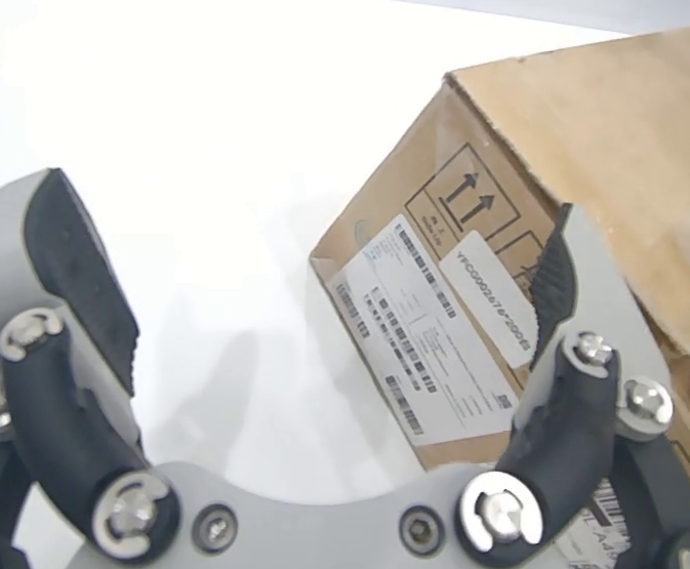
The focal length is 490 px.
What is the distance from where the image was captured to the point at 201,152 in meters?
0.303

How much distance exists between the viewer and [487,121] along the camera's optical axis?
0.544ft

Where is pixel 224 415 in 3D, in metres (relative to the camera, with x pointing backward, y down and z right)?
(-0.257, 0.065, -0.060)

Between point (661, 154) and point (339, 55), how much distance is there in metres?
0.267

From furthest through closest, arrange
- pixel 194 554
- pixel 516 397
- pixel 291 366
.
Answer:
pixel 291 366, pixel 516 397, pixel 194 554

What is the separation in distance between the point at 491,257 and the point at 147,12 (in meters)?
0.308

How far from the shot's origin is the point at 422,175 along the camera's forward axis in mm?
197

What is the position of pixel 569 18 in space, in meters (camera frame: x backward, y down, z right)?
(-1.980, -1.138, 0.983)

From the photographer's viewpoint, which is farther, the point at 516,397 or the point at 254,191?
the point at 254,191

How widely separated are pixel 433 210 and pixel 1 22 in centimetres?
30.5

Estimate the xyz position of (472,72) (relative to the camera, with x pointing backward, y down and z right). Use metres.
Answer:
(-0.172, -0.077, 0.047)

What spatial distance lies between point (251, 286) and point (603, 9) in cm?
261.3

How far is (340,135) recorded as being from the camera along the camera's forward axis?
1.160 ft

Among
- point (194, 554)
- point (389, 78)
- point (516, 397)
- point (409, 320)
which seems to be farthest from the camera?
point (389, 78)

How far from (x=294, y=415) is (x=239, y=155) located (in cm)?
16.4

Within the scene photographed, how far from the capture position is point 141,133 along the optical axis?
29.0 cm

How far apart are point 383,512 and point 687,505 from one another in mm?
48

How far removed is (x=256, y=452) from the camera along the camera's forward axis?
10.14 inches

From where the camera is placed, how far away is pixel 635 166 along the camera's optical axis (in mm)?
187

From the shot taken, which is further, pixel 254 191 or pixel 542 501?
pixel 254 191

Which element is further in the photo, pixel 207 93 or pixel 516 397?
pixel 207 93

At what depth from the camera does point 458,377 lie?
232 mm

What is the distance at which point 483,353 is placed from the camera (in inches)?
8.35
